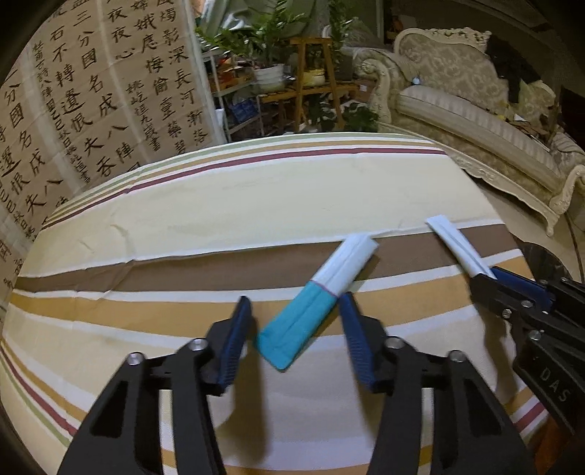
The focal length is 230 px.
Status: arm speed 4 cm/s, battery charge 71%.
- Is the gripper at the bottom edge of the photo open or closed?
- It is open.
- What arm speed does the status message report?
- The reported arm speed is 4 cm/s.
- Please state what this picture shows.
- The picture shows a black gripper reaching over a striped tabletop towards a slim white and teal packet, with a second gripper holding another slim white item at the right.
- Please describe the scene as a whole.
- A table covered in cream, brown, tan and maroon stripes fills much of the view, with a slim white and teal packet lying on it near the black fingers of a gripper. At the right, another black gripper holds a slim white item. Behind the table are potted plants, an ornate patterned sofa and a curtain printed with dark script-like markings.
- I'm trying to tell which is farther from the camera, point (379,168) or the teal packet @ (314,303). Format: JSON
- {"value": "point (379,168)"}
